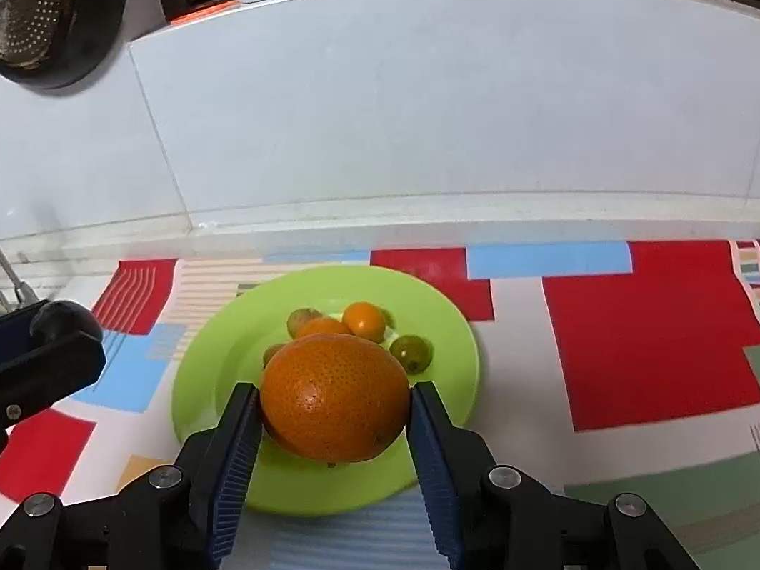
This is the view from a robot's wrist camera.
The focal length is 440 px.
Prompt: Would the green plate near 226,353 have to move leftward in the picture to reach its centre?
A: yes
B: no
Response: B

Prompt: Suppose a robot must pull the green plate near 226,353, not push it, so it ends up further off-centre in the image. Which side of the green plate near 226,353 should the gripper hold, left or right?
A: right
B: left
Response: B

